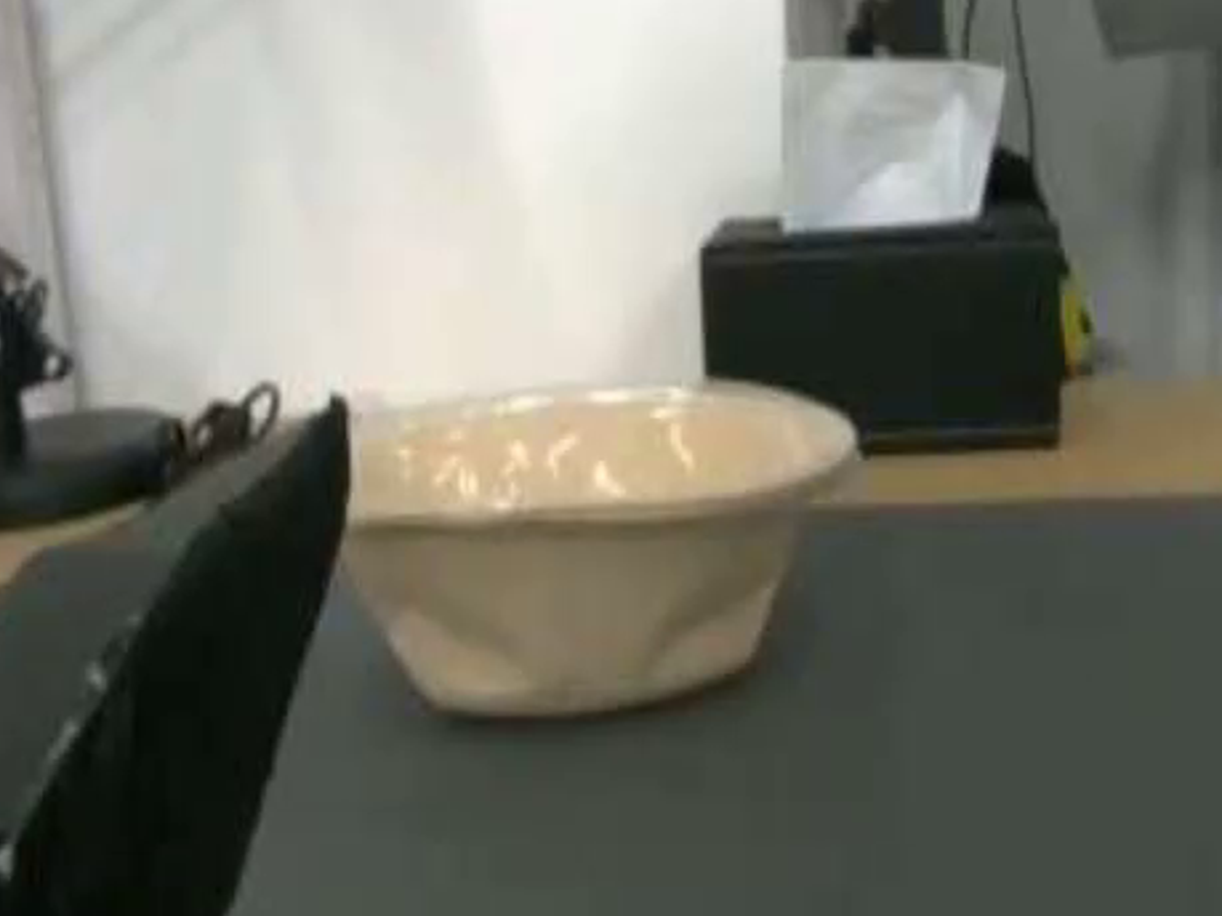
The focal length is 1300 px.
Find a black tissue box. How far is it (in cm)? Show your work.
Location: (927, 331)
Edge pixels: (702, 340), (1064, 326)
Size in pixels = sqrt((1064 - 702)^2 + (340 - 326)^2) = 362 px
True size ≈ 19.9 cm
Depth = focal length * true size / size in pixels = 1300 * 19.9 / 362 = 71.5 cm
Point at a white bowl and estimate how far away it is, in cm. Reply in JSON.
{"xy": [555, 552], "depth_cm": 42.5}
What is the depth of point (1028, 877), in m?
0.372
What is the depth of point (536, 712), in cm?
46.1
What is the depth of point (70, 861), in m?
0.084
